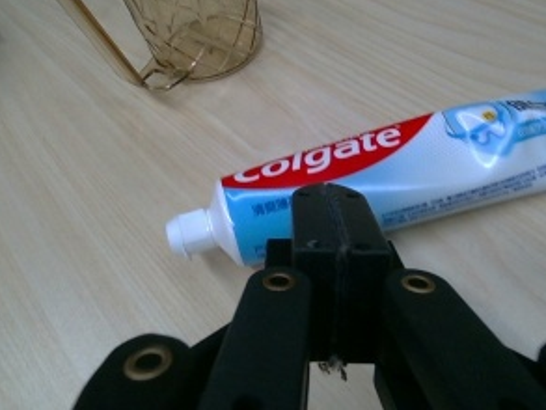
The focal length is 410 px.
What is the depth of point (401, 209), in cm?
15.9
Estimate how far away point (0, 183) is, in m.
0.227
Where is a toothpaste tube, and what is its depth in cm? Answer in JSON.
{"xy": [477, 153], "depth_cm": 16.3}
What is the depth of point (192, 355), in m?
0.057
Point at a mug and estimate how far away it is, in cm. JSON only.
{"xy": [191, 0], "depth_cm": 20.8}
